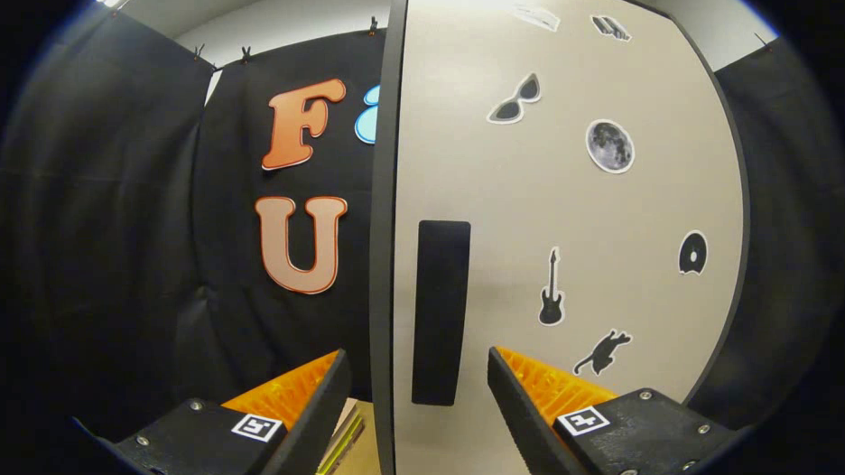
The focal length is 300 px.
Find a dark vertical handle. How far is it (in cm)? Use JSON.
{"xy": [441, 312], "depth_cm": 17.0}
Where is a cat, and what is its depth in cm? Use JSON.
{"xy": [603, 351], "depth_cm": 18.6}
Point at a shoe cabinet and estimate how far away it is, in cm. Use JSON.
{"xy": [556, 256], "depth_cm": 18.8}
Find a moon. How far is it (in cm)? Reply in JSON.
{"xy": [609, 145], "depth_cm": 18.2}
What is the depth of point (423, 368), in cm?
17.4
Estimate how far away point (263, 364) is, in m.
0.85
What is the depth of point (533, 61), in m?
0.19
